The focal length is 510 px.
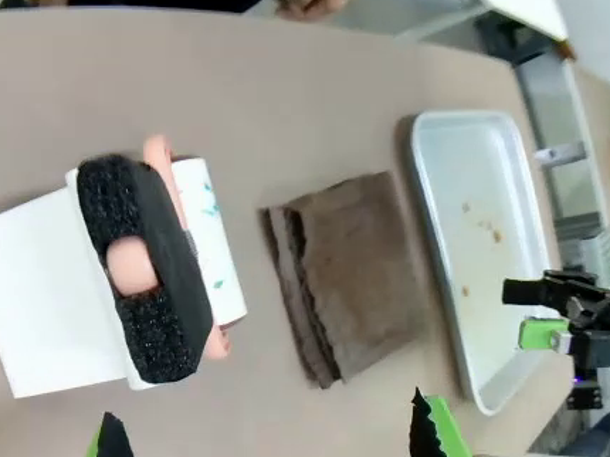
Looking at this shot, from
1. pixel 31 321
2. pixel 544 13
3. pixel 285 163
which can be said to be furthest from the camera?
pixel 544 13

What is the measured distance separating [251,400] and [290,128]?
0.23m

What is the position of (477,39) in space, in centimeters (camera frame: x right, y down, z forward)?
(115.9, -128.6, 317.6)

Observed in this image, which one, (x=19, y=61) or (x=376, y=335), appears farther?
(x=376, y=335)

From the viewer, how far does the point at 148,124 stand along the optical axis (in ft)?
1.13

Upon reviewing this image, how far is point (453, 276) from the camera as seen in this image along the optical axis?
579 mm

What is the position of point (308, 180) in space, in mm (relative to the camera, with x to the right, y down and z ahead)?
(3, -41, 441)

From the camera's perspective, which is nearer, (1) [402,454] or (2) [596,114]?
(1) [402,454]

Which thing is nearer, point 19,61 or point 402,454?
point 19,61

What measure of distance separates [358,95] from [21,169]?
340 millimetres

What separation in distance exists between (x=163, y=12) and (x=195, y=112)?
0.289 ft

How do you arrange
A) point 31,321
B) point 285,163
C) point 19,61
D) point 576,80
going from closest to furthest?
point 31,321 → point 19,61 → point 285,163 → point 576,80

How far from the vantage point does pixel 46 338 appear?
9.50 inches

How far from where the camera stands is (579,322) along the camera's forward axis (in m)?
0.35

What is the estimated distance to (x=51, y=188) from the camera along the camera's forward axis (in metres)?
0.29

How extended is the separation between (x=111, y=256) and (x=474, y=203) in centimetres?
56.1

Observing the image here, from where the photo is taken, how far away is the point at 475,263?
2.042ft

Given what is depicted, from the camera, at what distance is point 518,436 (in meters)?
0.66

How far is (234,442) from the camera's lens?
34.5 centimetres

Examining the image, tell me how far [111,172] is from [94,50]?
21.0cm

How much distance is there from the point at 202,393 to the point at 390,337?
0.672 feet

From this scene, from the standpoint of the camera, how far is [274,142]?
42.2 cm

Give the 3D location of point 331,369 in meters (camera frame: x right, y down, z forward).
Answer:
(0.023, 0.116, 0.411)
